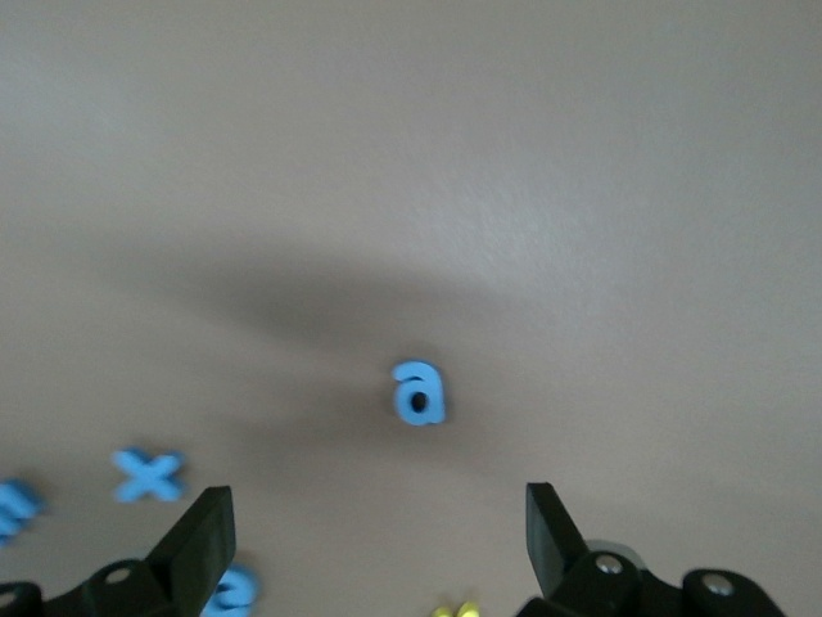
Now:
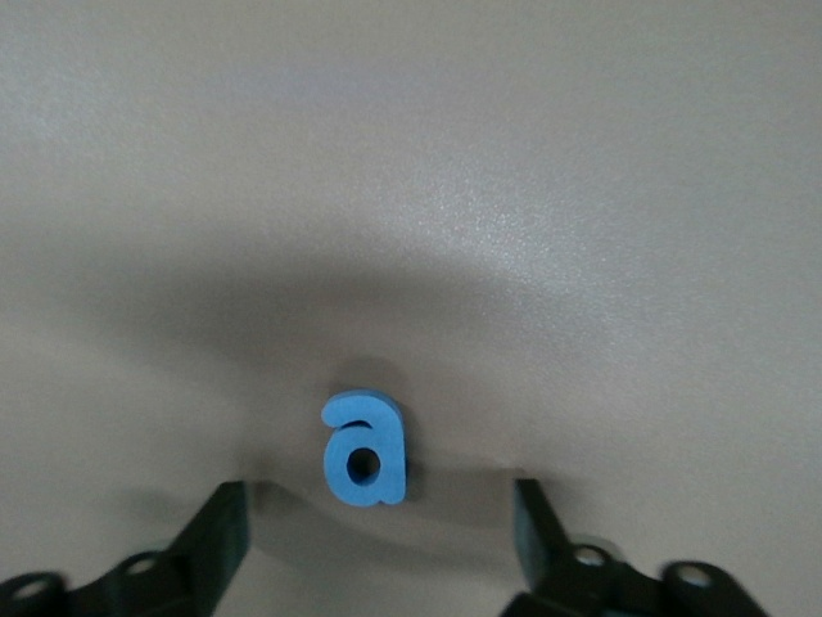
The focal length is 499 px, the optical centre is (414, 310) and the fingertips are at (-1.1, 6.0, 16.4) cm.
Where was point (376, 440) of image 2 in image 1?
[426, 388]
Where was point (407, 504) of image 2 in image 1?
[445, 423]
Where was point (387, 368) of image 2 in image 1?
[429, 346]
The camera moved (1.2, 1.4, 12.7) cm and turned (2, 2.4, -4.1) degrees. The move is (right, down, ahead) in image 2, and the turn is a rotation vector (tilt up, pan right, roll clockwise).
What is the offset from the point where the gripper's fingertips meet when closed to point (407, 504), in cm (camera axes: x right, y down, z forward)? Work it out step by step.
Same point in image 1: (445, 423)
Lens distortion: small
Without the rotation = (445, 423) rotated by (-2, -2.4, 4.1) degrees = (415, 442)
Disparity in y = 442 - 504 = -62 px
Pixels from centre = 442 - 310 = 132 px
Depth = (focal length * move down - pixels from centre * move ahead) / disparity = (499 * 1.4 - 132 * 12.7) / (-62) = (698.6 - 1676.4) / (-62) = -977.8 / (-62) = 15.8 cm
Right of the camera = (x - centre x) * depth / focal length = (407 - 414) * 15.8 / 499 = -0.2 cm
Down from the camera = (y - centre y) * depth / focal length = (504 - 310) * 15.8 / 499 = 6.1 cm
Offset = (right, down, depth) - fingertips = (-0.2, 6.1, 15.8) - (-1.1, 6.0, 16.4) = (0.9, 0.1, -0.6) cm
Between the fingers? yes
